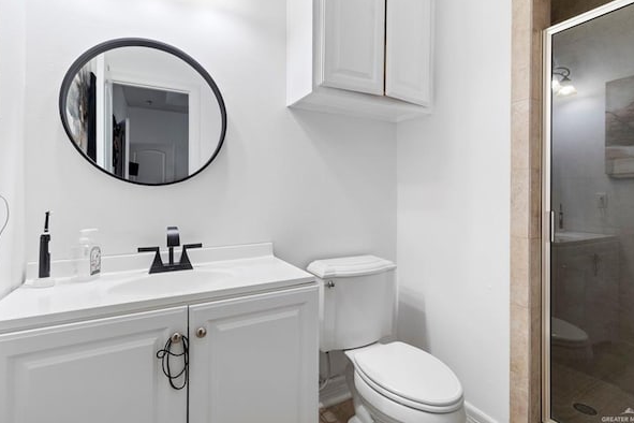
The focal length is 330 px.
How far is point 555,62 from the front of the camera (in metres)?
1.38

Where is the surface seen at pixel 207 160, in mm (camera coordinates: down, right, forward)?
(-240, -511, 1537)

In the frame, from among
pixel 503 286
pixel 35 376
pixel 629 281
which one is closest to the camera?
pixel 35 376

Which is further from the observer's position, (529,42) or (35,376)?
(529,42)

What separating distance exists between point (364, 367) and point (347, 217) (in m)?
0.82

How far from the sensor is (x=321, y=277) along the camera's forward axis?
158cm

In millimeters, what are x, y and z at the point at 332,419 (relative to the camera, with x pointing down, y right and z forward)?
(1092, 80, 1753)

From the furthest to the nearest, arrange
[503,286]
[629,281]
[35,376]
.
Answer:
[503,286] > [629,281] > [35,376]

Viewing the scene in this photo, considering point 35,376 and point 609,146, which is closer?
point 35,376

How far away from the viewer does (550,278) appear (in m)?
1.42

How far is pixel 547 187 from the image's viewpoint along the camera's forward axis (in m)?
1.40

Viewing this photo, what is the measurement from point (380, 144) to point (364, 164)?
18 cm

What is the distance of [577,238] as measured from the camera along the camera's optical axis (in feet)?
4.46

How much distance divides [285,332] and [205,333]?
0.97ft

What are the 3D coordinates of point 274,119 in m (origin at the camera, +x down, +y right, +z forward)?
(-0.48, -0.22, 1.70)

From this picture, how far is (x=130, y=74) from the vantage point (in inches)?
55.3

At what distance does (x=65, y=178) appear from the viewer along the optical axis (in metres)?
1.31

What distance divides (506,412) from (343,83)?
1.69 metres

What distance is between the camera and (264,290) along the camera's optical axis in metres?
1.22

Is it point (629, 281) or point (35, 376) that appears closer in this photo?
point (35, 376)

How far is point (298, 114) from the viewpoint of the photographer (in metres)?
1.76

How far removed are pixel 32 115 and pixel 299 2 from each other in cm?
124

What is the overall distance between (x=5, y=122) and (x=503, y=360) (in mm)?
2173
